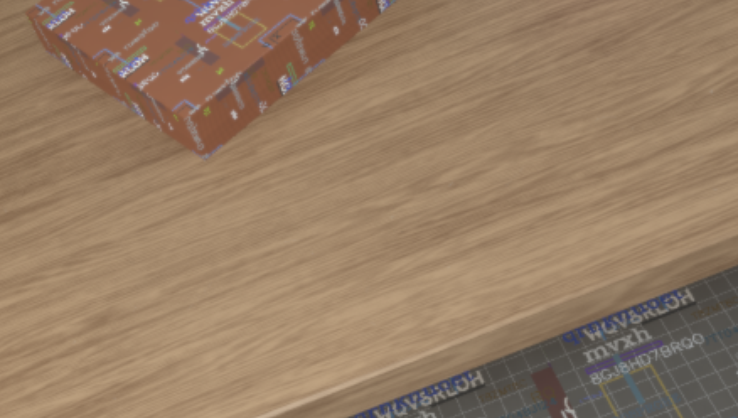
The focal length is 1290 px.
How far does the camera sit from the box @ (223,4) (cm)? -> 89.2 centimeters
how far away is the spot at pixel (524,5) from the box @ (223,4)
Give it in cm. -> 20.8 centimeters
Could you estimate how far the spot at pixel (103,160) is from the camera (cm)? -> 87.7 centimeters
How much distance separates the camera from the spot at pixel (524,5) (cm)? -> 87.8 centimeters
Estimate how far from the lens the spot at pixel (248,66) is. Give it in cm. -> 84.2 centimeters
Report the depth value at the spot at pixel (245,408). Give it in cm. -> 71.5 centimeters
Is the spot at pixel (56,223) less than 100 centimeters from the camera? -> Yes
